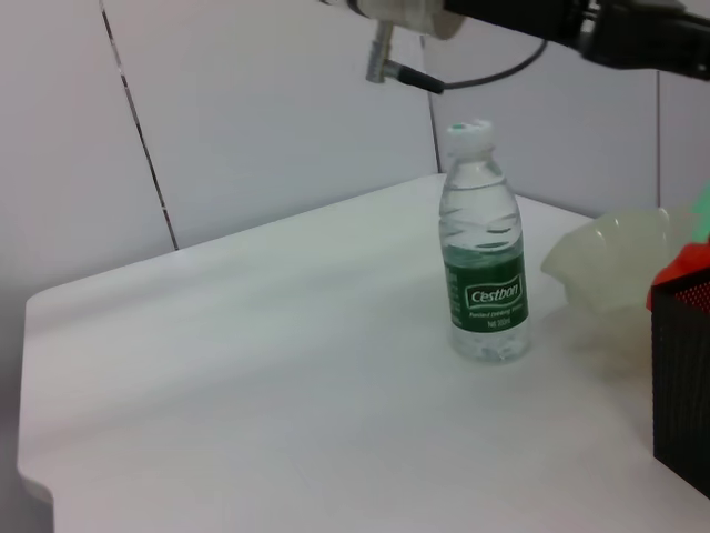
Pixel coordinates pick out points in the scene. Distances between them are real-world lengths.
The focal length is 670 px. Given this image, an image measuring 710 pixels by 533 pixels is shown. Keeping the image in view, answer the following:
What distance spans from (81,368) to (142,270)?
23.5 cm

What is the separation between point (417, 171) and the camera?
3.313ft

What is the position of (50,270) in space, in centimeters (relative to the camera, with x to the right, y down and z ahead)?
(-38.9, 0.3, 84.6)

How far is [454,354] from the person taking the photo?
537 mm

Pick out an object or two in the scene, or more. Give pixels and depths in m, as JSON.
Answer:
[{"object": "fruit plate", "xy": [614, 273], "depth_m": 0.570}, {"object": "bottle", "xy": [482, 261], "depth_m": 0.476}]

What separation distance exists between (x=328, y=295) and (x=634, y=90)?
0.35 m

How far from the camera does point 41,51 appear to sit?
0.78m

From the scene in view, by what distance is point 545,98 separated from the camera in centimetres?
76.1

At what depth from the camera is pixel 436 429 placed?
453 mm

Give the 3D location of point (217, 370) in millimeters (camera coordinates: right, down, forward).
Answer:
(-124, 88, 577)

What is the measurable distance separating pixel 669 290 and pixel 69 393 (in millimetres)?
481

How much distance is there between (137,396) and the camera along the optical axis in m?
0.56

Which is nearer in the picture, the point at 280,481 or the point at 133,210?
the point at 280,481

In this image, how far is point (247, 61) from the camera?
867mm

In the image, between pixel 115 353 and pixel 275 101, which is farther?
pixel 275 101

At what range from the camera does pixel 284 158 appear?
0.93 meters

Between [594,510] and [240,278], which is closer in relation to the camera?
[594,510]

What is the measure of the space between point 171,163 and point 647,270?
587mm
